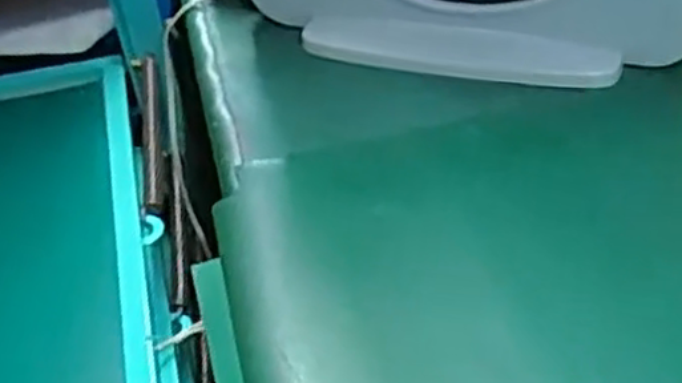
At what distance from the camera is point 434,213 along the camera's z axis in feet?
1.832

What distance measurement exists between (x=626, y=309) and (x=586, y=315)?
2.2 cm

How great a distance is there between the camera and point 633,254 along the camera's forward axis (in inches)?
19.77

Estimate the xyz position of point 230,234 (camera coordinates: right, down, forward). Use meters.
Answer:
(-0.065, 0.026, 0.566)

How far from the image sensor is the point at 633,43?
2.139 ft

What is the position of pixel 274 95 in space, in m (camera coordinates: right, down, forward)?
(-0.047, -0.072, 0.680)

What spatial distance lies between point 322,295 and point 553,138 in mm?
196

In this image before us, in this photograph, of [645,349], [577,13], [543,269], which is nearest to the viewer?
[645,349]

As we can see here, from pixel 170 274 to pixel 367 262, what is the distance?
0.393 meters

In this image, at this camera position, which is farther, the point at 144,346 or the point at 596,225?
the point at 144,346

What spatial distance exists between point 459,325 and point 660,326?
0.360 ft

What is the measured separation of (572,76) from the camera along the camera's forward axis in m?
0.653

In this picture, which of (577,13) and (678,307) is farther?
(577,13)

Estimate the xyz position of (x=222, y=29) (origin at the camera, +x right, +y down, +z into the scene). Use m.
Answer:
(-0.097, -0.136, 0.775)

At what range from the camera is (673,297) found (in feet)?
1.565

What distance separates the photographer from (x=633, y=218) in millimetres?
525

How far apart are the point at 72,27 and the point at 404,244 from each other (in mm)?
570

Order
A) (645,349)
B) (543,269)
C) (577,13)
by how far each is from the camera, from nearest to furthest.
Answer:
1. (645,349)
2. (543,269)
3. (577,13)

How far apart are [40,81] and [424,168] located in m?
0.517

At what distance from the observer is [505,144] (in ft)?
1.966

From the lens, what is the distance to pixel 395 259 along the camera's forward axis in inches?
21.03

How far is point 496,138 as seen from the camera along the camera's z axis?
60.2cm

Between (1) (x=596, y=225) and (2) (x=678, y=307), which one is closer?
(2) (x=678, y=307)
